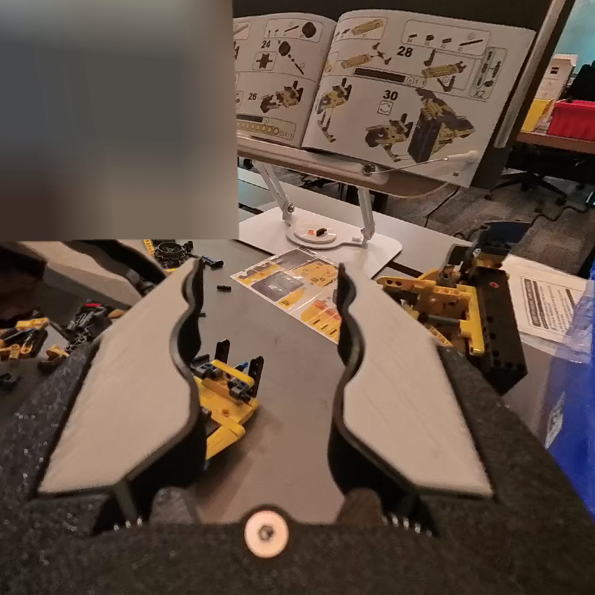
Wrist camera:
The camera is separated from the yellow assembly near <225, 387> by 10.7 in.
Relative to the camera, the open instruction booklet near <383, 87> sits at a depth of 13.8 in.
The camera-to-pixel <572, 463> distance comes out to 7.3 in.
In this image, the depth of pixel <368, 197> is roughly 18.5 in.
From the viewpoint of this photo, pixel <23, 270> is 8.3 in away.
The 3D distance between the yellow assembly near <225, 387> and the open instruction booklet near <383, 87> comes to 12.0 in.
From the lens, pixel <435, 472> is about 2.6 in away.
